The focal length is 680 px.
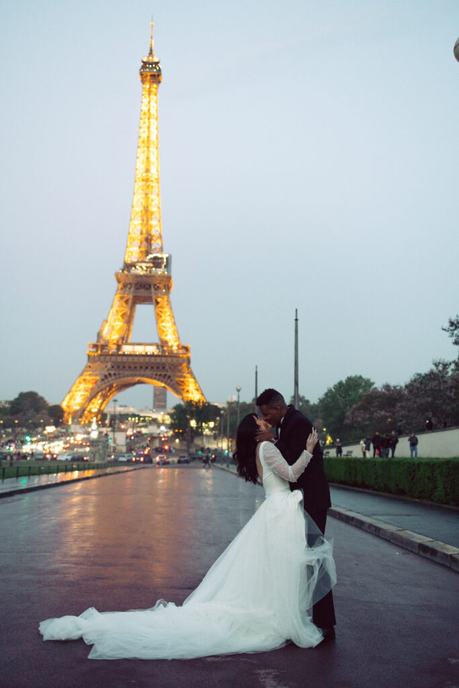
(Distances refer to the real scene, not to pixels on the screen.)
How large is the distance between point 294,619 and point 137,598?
6.41 feet

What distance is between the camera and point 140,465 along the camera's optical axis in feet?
205

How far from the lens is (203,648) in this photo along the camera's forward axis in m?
4.40

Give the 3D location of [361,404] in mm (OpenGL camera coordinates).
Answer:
(13911, -6320, -71875)

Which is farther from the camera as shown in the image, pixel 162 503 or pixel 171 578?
pixel 162 503

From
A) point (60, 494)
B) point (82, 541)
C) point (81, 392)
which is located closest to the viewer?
point (82, 541)

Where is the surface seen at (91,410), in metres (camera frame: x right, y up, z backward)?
(-14.39, -6.98, -71.44)

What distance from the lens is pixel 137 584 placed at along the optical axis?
22.4 ft

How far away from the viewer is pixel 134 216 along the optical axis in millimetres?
73250

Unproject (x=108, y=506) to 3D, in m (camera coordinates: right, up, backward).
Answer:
(-2.92, -3.93, -16.52)

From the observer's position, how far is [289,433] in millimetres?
5004

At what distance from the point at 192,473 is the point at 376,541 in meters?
34.0

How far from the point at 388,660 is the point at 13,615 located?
2.94m

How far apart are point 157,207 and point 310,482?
71.2 metres

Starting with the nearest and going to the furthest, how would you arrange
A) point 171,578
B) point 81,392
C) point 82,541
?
point 171,578, point 82,541, point 81,392

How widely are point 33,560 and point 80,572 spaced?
1163 millimetres

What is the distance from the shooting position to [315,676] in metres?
4.08

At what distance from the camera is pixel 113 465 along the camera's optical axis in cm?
5891

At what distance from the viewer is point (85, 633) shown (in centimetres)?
468

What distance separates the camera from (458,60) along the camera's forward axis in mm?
7793

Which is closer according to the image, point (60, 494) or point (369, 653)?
point (369, 653)

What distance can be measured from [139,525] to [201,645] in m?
8.31

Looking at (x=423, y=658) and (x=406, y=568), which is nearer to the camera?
(x=423, y=658)
